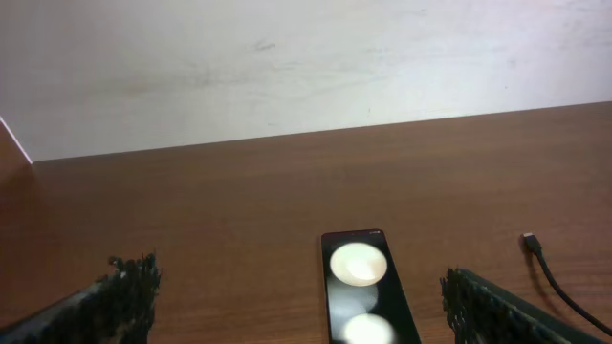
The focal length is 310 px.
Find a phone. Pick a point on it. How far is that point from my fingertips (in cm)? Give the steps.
Where the fingertips would meet: at (303, 282), depth ≈ 9.5 cm
Phone: at (368, 311), depth ≈ 26.8 cm
Ahead = object depth − fingertip depth = 26.8 − 9.5 = 17.3 cm
Right of the fingertips ≈ 5.5 cm
Down from the fingertips ≈ 8.6 cm
Straight-line distance = √(ahead² + right² + down²) = √(17.3² + 5.5² + 8.6²) = 20.1 cm
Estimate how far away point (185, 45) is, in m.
0.542
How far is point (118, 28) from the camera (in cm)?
52.6
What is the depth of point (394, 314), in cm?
26.2
